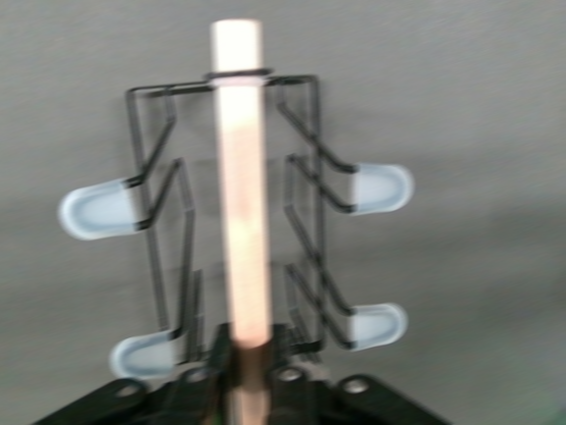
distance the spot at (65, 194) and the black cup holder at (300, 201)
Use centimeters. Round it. Straight line: 19 cm.
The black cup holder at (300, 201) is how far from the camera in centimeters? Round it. Depth: 33 cm.
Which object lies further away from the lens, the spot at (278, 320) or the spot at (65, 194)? Probably the spot at (278, 320).
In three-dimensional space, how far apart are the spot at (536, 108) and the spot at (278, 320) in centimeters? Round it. 29 cm
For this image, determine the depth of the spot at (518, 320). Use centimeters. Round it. Approximately 39 cm.
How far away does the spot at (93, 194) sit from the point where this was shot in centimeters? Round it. 14 cm or so.
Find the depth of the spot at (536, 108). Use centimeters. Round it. That's 33 cm.
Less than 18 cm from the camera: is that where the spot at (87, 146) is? no
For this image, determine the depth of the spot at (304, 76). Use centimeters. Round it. Maybe 29 cm.
